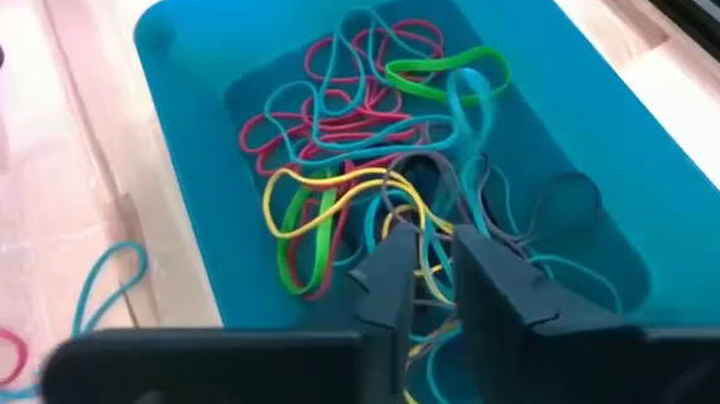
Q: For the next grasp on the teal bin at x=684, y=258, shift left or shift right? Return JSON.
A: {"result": "right"}
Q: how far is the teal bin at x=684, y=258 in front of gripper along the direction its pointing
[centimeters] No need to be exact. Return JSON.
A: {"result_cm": 6}
